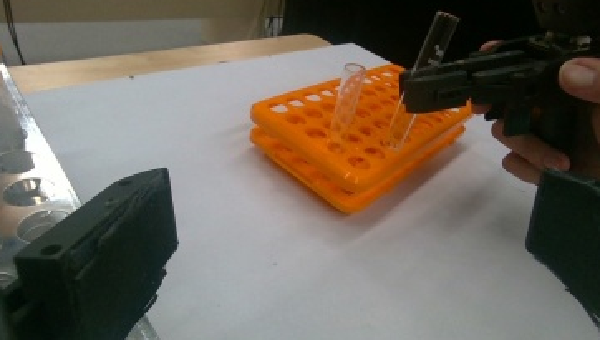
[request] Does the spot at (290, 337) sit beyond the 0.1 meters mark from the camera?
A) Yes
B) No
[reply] A)
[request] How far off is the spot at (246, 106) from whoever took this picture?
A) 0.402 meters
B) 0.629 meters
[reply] A)
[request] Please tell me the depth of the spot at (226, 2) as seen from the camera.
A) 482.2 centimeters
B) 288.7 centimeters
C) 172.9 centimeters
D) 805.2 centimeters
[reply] C)
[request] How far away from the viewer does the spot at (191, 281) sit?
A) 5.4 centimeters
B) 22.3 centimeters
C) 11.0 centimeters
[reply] B)
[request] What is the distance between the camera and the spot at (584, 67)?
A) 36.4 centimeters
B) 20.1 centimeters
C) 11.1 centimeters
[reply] B)
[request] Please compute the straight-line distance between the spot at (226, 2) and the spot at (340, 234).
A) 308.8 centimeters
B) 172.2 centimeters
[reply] B)
